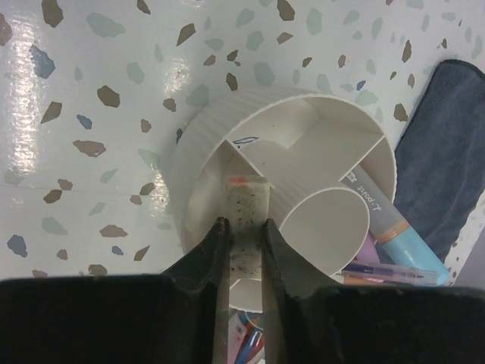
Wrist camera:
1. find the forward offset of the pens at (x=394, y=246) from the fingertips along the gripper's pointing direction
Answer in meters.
~0.013 m.
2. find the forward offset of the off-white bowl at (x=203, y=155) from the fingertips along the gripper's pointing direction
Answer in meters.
~0.030 m.
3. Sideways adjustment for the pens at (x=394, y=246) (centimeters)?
Right by 9.8 cm.
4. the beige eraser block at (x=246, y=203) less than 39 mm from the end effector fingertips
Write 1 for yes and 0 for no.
1
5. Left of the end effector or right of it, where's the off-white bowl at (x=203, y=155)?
Left.
